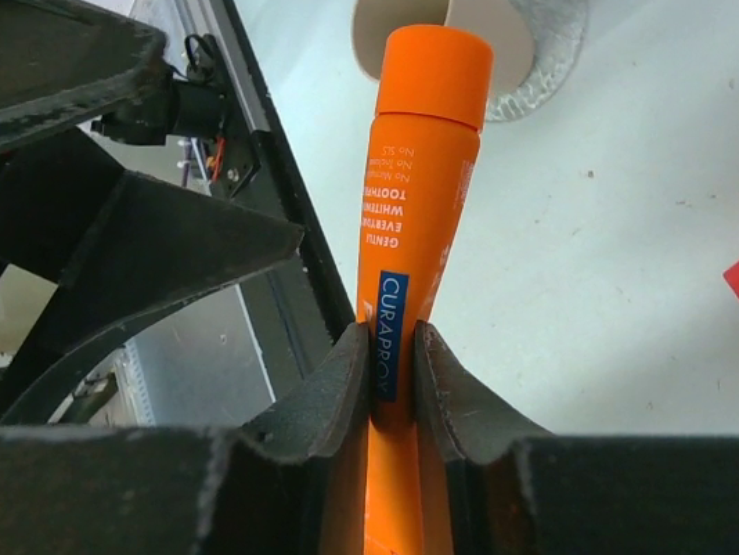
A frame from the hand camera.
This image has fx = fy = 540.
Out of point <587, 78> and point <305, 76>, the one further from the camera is point <305, 76>.
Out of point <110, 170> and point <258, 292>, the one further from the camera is point <258, 292>.
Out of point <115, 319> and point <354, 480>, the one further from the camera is point <115, 319>.
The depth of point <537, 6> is 13.7 inches.
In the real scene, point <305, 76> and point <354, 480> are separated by 20.0 inches, point to point.
